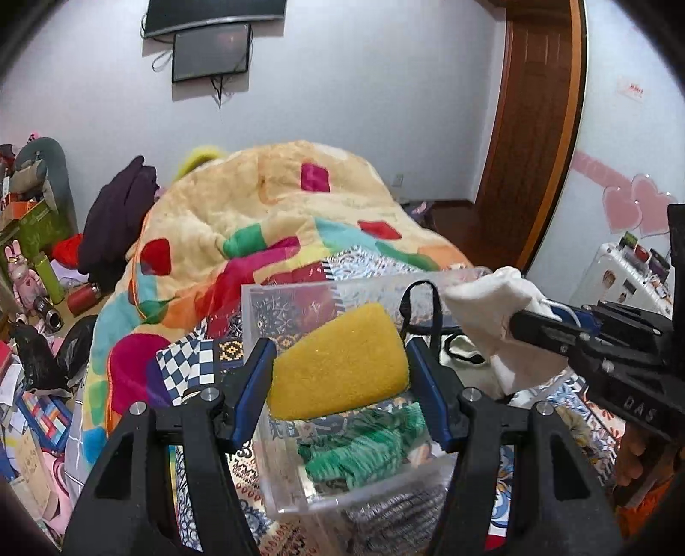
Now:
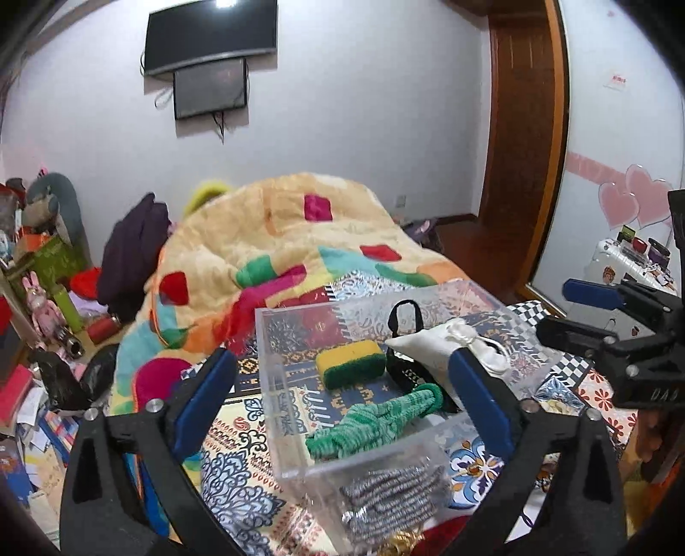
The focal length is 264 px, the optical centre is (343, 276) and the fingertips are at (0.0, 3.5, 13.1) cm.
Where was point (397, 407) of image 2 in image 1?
[413, 416]
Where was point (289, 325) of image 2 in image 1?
[279, 303]
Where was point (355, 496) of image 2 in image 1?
[363, 523]
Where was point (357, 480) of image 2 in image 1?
[366, 507]
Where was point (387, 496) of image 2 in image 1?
[398, 521]
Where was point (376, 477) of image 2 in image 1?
[387, 500]
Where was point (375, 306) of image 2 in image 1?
[376, 288]
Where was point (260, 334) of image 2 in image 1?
[246, 314]
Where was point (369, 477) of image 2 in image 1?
[379, 502]
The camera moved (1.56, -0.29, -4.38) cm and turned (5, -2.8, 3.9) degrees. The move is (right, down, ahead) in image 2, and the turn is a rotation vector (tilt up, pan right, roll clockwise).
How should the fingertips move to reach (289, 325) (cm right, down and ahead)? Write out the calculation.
In image 1: (279, 303)
Lens distortion: small
Without the rotation = (279, 303) rotated by (-5, 2.8, -3.9) degrees = (295, 330)
Shift in x = 295 − 289 = 6 px, too small to triangulate
Estimated depth ≈ 25.7 cm
Right of the camera ≈ -5.4 cm
Down from the camera ≈ 4.9 cm
From the fingertips = (right, down, depth) − fingertips = (-5.4, 4.9, 25.7) − (0.0, 3.5, 13.1) = (-5.4, 1.4, 12.6) cm
Would closing now pinch that exact spot? no
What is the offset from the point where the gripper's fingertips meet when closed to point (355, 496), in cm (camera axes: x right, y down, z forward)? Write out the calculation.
In image 1: (363, 523)
Lens distortion: too large to triangulate
Estimated depth ≈ 12.3 cm
Right of the camera ≈ 0.8 cm
Down from the camera ≈ 13.9 cm
From the fingertips = (right, down, depth) − fingertips = (0.8, 13.9, 12.3) − (0.0, 3.5, 13.1) = (0.8, 10.4, -0.8) cm
Would closing now pinch that exact spot? no
